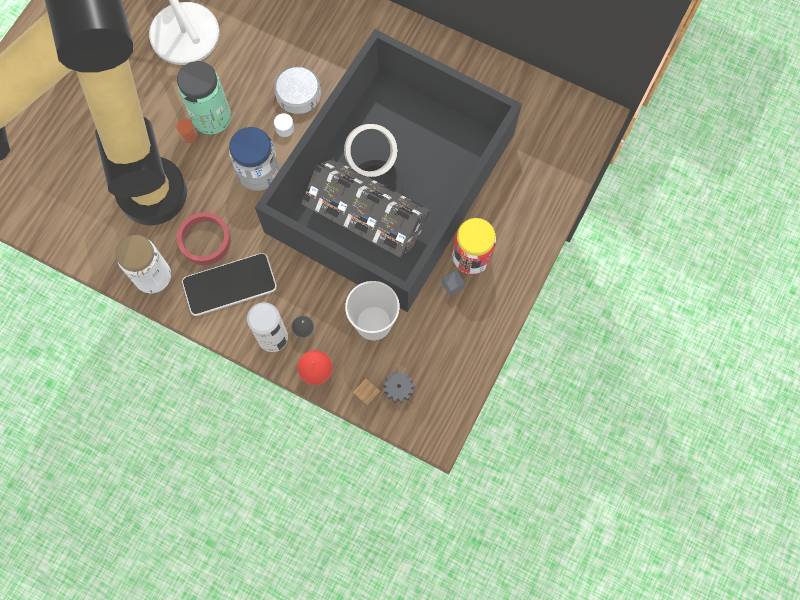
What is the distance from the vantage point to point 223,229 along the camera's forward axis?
1700 mm

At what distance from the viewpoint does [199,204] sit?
174.0 centimetres

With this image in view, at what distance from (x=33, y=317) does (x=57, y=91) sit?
0.810m

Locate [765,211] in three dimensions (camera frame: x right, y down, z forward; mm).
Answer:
(966, -234, 2515)

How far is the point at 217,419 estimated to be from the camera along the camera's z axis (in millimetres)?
2349

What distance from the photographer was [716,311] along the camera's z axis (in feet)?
7.988

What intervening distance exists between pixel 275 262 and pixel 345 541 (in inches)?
33.72

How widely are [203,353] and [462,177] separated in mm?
958

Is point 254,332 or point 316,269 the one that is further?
point 316,269

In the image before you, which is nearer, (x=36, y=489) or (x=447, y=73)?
(x=447, y=73)

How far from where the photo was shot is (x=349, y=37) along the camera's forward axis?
1842 mm

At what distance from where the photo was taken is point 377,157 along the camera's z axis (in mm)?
1765

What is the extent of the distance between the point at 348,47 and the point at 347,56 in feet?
0.065

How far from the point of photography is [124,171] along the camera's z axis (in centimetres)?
153.4

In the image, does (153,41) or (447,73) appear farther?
(153,41)

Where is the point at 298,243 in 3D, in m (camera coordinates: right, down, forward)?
(-0.178, -0.099, 1.665)

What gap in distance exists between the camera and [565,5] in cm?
161.8
